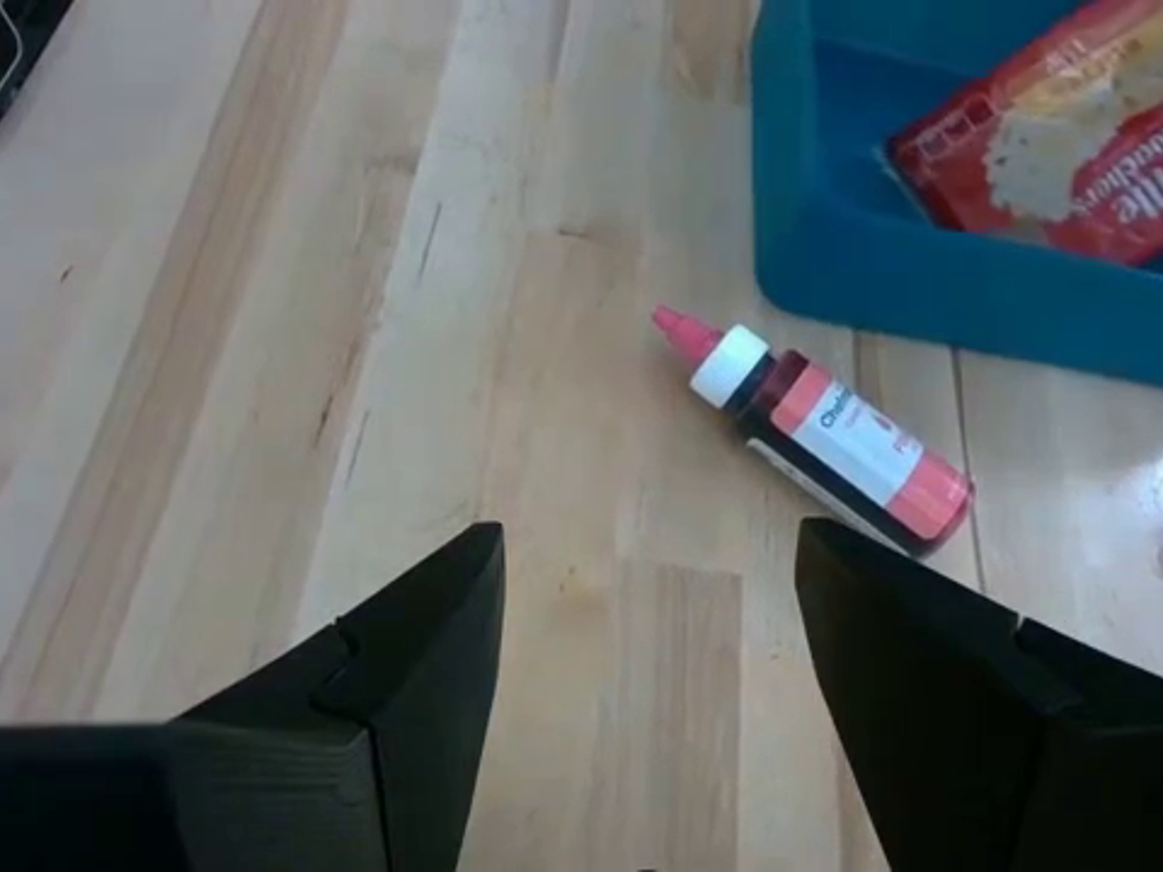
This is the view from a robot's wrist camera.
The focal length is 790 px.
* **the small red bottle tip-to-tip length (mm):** 118
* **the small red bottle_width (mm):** 32
